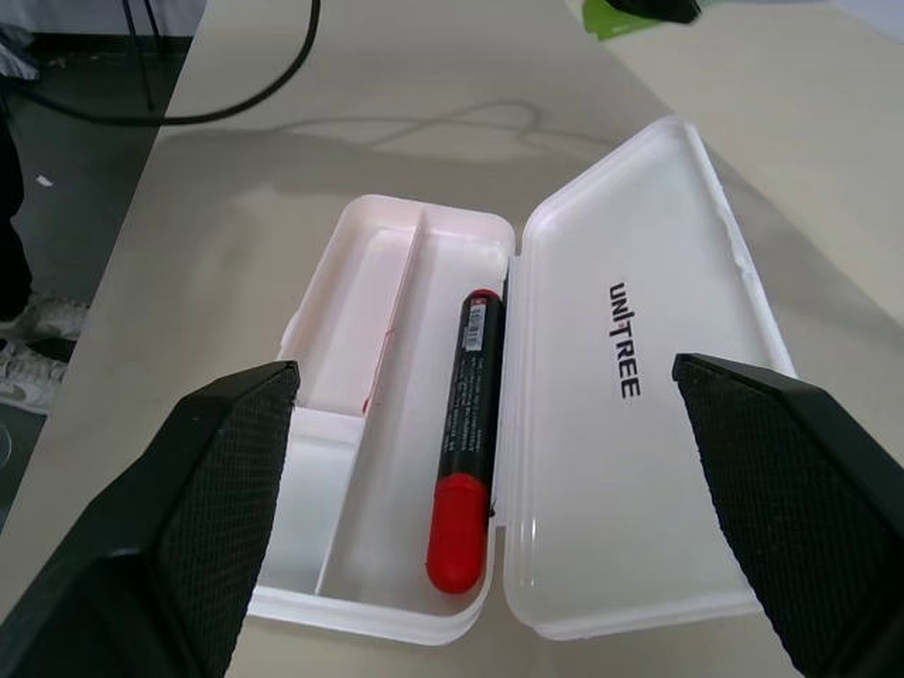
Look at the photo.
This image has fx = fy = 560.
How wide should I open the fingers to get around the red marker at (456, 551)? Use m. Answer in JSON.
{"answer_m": 0.019}

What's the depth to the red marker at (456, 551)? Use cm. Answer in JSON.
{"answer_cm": 18.5}

